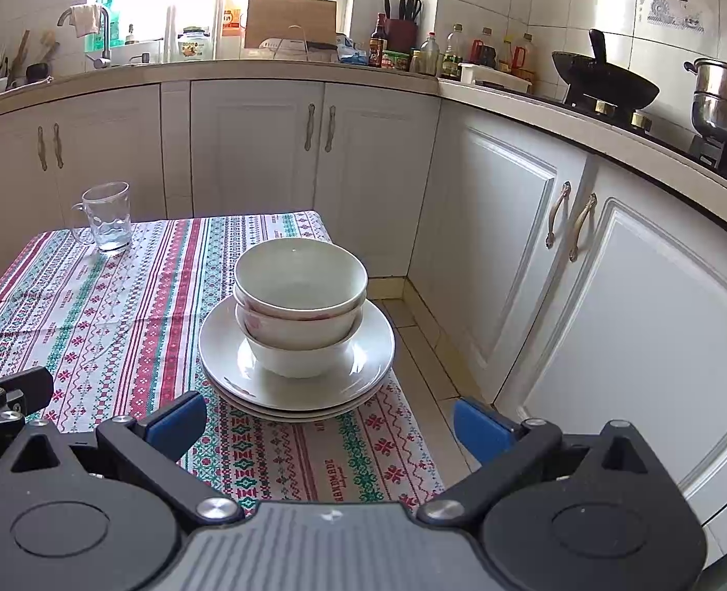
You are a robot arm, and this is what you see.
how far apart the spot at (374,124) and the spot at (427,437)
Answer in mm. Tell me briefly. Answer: Around 920 millimetres.
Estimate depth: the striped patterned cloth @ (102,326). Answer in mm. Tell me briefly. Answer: The camera is 379 millimetres from the striped patterned cloth @ (102,326).
